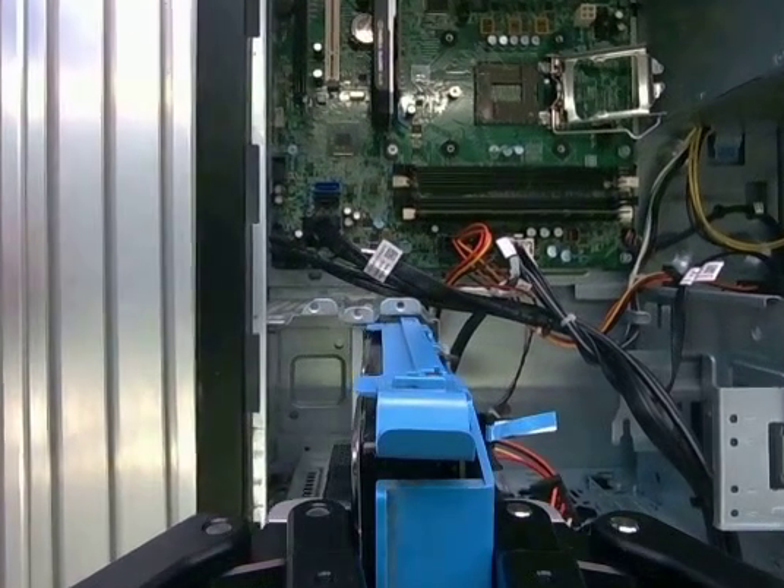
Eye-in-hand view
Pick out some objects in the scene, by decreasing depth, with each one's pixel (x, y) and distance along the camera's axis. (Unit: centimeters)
black cable bundle: [347, 264], 32.9 cm
orange cable: [473, 258], 32.1 cm
black cable bundle: [653, 407], 28.5 cm

